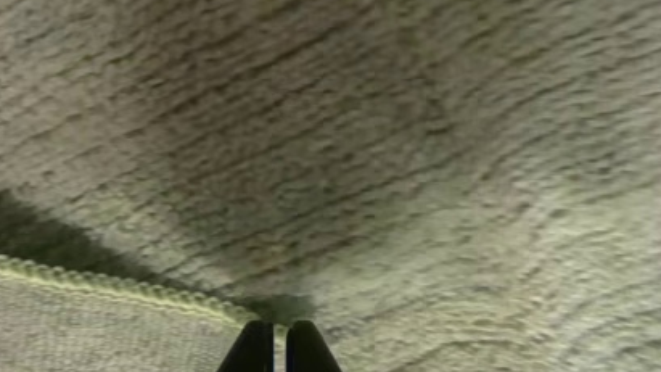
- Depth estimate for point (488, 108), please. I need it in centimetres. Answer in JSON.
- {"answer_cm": 9.6}
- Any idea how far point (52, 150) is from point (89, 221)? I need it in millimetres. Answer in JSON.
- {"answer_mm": 17}
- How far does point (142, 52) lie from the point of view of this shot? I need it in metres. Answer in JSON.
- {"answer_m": 0.092}
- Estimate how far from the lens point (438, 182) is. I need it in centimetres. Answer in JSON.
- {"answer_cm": 10.1}
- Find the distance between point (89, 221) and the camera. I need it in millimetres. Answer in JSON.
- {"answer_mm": 107}
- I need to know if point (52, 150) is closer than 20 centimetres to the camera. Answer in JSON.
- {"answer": true}
